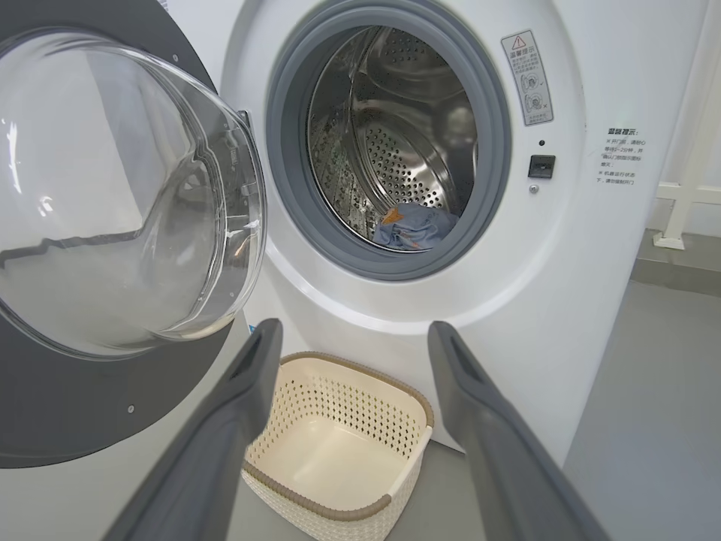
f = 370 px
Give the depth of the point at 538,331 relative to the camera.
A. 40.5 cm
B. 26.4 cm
A
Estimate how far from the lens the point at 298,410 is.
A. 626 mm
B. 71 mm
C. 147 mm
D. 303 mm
A
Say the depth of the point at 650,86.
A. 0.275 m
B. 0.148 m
A
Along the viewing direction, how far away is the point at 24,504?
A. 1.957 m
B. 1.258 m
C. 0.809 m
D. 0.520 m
D
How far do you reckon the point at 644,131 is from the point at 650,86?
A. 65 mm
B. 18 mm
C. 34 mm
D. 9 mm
C
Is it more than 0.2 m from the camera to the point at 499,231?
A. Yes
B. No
A
